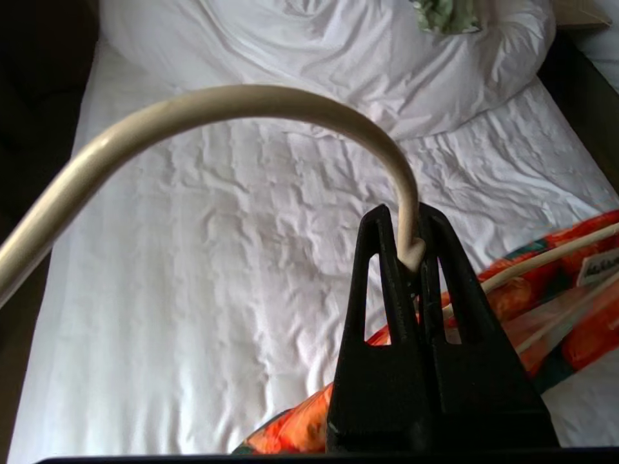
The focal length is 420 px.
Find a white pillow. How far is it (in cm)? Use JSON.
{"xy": [347, 50], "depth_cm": 86.5}
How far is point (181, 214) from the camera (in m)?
0.840
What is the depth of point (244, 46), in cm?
91.6
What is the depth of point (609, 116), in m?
1.715
